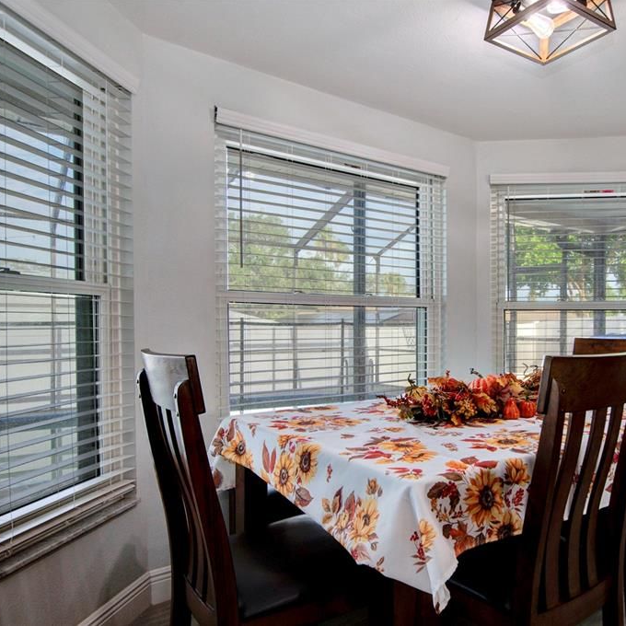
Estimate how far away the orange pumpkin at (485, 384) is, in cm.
201.4
